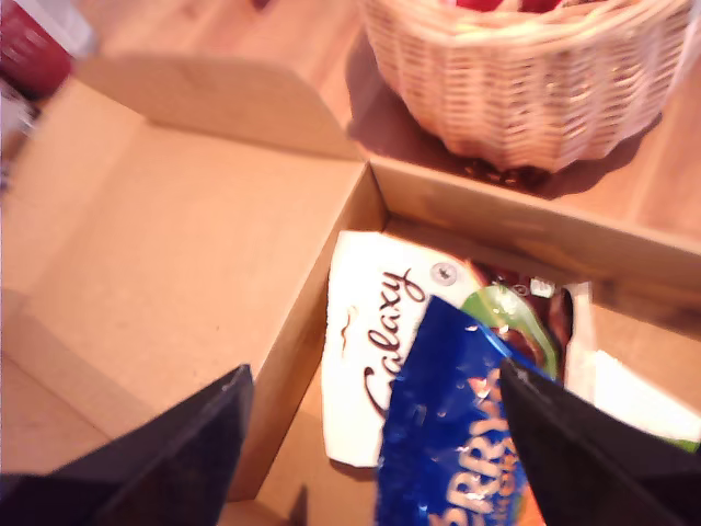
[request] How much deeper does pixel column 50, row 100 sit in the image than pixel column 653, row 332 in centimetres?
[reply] About 18.8cm.
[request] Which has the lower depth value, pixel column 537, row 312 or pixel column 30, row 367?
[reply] Pixel column 537, row 312.
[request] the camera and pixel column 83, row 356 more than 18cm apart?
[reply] Yes.
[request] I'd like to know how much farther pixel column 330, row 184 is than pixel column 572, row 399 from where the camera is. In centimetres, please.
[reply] About 16.4cm.
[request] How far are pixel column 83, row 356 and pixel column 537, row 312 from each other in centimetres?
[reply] About 25.1cm.
